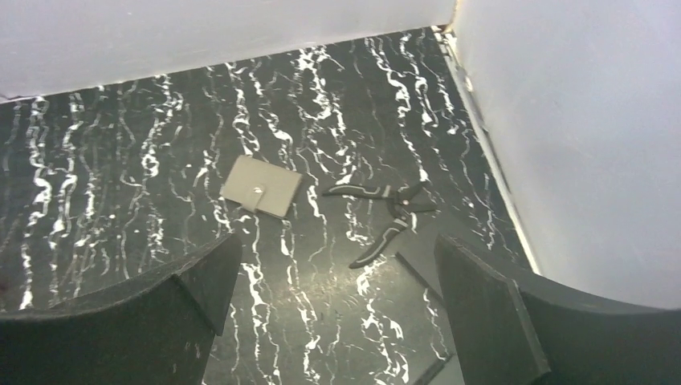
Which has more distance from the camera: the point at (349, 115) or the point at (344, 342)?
The point at (349, 115)
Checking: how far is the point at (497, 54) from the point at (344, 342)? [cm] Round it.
49 cm
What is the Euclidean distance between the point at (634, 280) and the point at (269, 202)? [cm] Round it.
46 cm
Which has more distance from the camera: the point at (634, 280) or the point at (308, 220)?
The point at (308, 220)
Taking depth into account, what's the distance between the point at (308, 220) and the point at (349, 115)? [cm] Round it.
20 cm
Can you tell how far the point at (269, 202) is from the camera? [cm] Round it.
52 cm
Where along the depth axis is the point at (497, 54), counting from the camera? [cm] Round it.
54 cm
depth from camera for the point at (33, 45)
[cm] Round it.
53 cm
